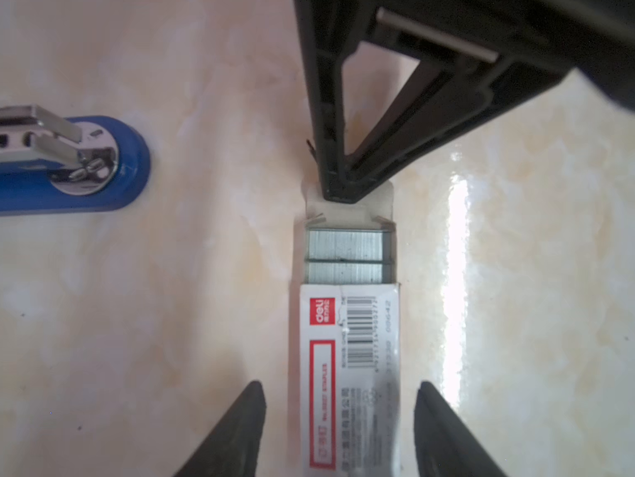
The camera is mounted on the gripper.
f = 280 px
The direct distance between the blue stapler at pixel 36,161 and point 234,50 works out to 8.7 cm.
The estimated depth of the tray at pixel 349,216 from the camera is 12.4 cm.
Measured from the camera, point 234,50 is 13.3 cm away.
The staples at pixel 345,256 appears at a camera distance of 12.3 cm.
The depth of the box at pixel 351,377 is 10.8 cm.
The range from the camera to the blue stapler at pixel 36,161 is 10.8 cm.
A straight line from the staples at pixel 345,256 to the worktop at pixel 598,291 would be 11.5 cm long.
